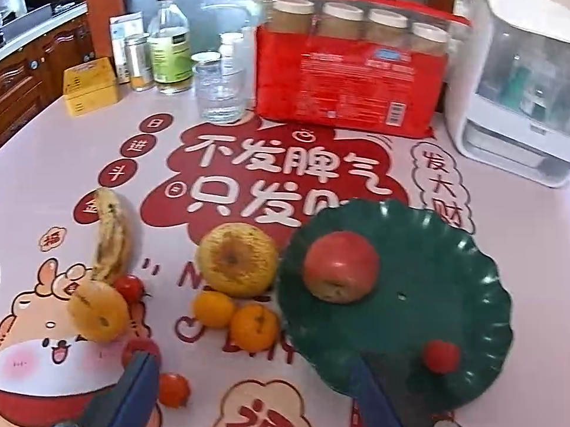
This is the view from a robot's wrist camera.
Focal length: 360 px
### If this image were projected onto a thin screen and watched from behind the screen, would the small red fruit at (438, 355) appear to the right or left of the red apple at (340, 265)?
Left.

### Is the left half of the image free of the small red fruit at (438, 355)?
Yes.

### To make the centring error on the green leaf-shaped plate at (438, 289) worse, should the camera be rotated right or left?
Left.

